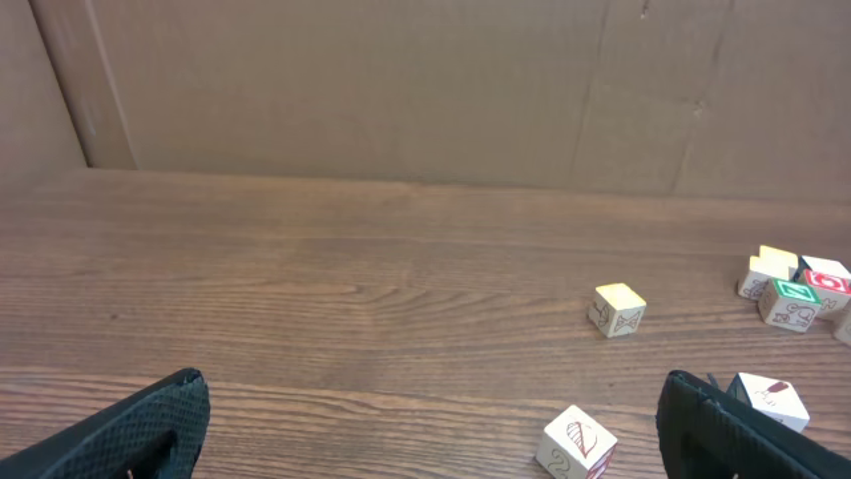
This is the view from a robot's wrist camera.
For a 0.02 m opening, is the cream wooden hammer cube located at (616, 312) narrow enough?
No
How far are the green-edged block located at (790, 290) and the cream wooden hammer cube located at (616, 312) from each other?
Approximately 0.164 m
